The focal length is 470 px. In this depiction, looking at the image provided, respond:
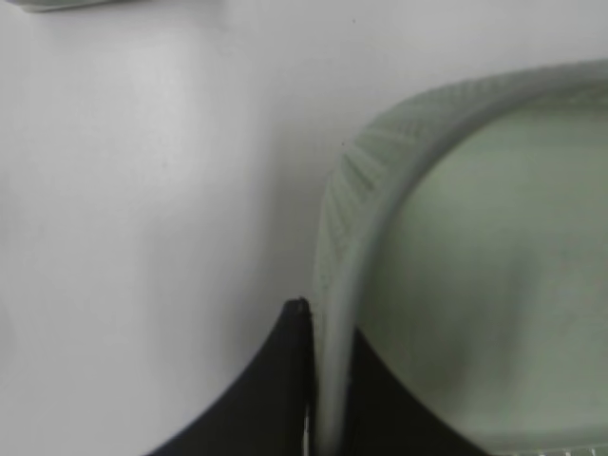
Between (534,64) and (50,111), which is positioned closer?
(50,111)

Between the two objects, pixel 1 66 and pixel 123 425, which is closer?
pixel 1 66

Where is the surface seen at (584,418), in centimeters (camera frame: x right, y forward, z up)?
(12.2, 20.4, -8.9)

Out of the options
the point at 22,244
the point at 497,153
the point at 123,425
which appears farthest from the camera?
the point at 123,425

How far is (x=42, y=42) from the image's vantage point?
0.180 meters

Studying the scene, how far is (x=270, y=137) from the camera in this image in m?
0.201

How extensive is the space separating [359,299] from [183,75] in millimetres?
114

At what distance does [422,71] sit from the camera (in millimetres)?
203

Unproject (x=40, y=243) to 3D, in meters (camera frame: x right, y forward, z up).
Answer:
(-0.110, 0.196, -0.013)

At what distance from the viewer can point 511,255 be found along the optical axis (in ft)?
0.596

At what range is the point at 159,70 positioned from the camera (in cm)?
18.8

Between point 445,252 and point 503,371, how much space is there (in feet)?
0.193

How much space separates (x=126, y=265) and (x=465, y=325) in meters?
0.143

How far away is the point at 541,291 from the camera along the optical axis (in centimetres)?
18.6

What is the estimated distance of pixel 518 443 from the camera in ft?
0.664

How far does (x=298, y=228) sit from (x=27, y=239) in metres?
0.113

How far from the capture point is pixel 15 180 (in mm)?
189

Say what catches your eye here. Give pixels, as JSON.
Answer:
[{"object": "basket", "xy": [366, 180]}]
